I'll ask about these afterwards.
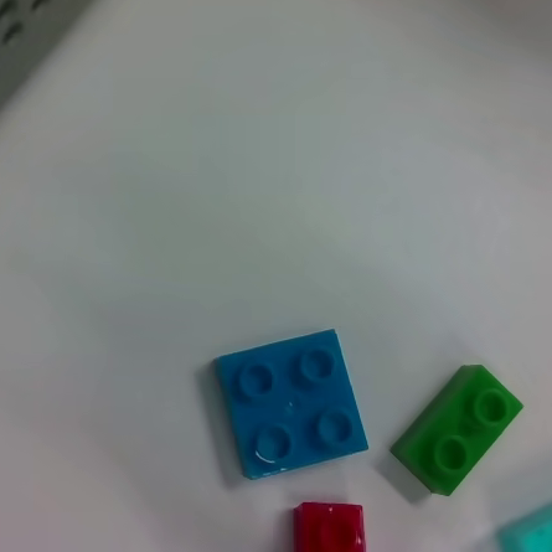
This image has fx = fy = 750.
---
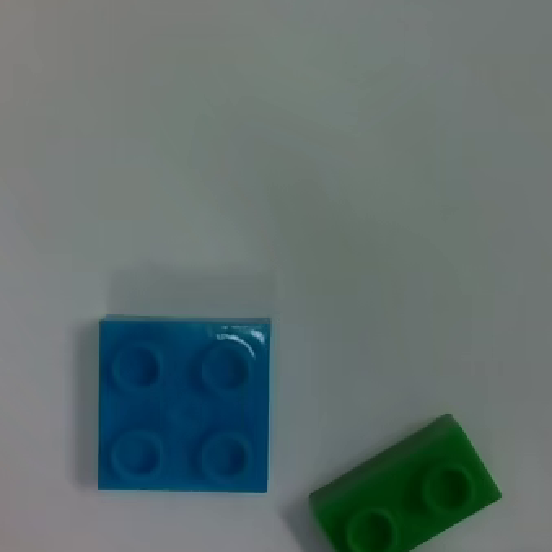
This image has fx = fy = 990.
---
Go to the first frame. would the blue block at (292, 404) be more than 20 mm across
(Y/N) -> Y.
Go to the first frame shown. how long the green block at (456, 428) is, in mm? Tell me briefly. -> That's around 32 mm.
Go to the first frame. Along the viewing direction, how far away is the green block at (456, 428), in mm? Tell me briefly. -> That's 191 mm.
